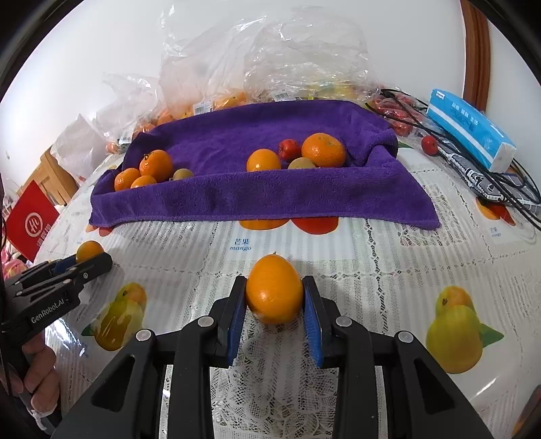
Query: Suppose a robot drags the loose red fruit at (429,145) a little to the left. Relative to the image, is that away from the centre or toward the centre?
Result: toward the centre
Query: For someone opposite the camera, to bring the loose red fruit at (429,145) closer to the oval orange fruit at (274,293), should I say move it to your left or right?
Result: right
